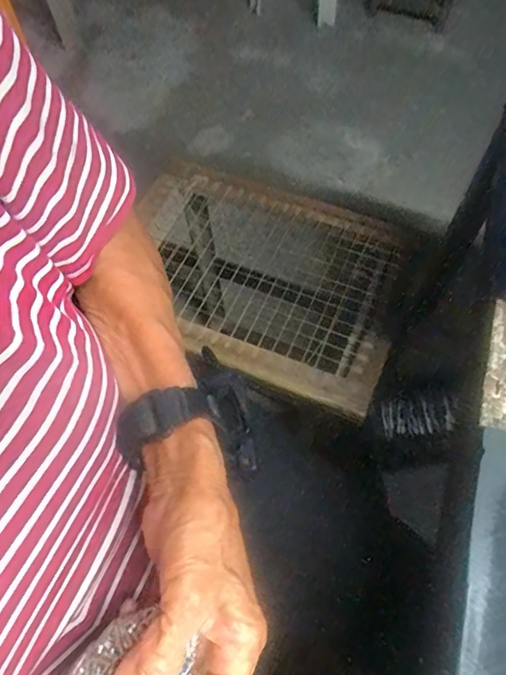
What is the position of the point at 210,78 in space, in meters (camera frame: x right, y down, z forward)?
(-0.123, -0.754, 1.443)

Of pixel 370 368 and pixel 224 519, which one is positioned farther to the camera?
pixel 370 368

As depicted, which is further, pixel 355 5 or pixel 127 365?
pixel 355 5

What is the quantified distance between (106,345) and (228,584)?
150 millimetres

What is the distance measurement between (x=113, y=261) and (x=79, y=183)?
0.183 ft

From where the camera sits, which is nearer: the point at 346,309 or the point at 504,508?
the point at 504,508

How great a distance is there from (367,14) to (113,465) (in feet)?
4.194

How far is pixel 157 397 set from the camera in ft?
0.891

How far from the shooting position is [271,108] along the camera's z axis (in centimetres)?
128.4

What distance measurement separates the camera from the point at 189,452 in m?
0.258

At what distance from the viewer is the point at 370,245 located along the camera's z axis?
558 mm

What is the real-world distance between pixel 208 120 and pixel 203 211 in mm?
872

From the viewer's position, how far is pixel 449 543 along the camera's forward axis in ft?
1.440

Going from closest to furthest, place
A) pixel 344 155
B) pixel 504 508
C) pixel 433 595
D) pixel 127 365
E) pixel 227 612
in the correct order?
pixel 227 612
pixel 504 508
pixel 127 365
pixel 433 595
pixel 344 155

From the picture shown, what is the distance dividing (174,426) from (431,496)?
28.6 cm

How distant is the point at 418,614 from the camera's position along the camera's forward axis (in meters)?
0.456

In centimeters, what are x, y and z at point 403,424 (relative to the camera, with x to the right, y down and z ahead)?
(14.0, 8.1, 46.2)

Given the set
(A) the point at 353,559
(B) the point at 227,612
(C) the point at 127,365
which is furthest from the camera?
(A) the point at 353,559

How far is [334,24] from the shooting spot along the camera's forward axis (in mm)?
1315

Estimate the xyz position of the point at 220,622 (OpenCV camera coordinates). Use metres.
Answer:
(-0.015, 0.131, 0.228)

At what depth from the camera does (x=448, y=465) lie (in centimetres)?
42.7

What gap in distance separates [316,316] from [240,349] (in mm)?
87

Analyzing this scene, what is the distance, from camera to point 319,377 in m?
0.484
